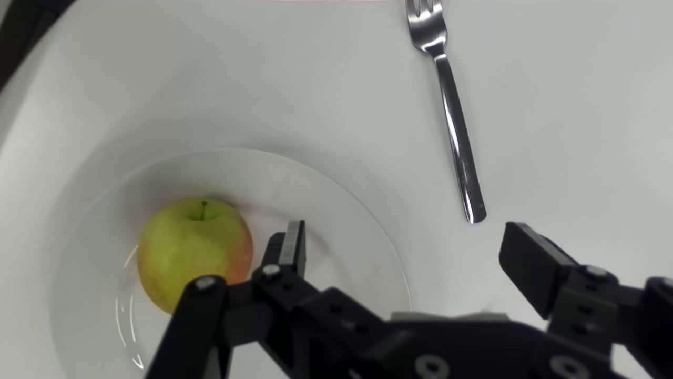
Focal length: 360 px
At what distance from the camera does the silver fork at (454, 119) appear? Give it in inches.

That's 10.0 inches.

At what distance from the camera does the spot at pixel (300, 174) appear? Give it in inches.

That's 9.5 inches.

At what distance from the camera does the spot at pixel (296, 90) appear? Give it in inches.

That's 10.0 inches.

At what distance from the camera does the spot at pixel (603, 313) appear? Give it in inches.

That's 3.5 inches.

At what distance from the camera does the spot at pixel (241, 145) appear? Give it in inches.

That's 10.3 inches.

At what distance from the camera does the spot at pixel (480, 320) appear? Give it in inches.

That's 3.5 inches.

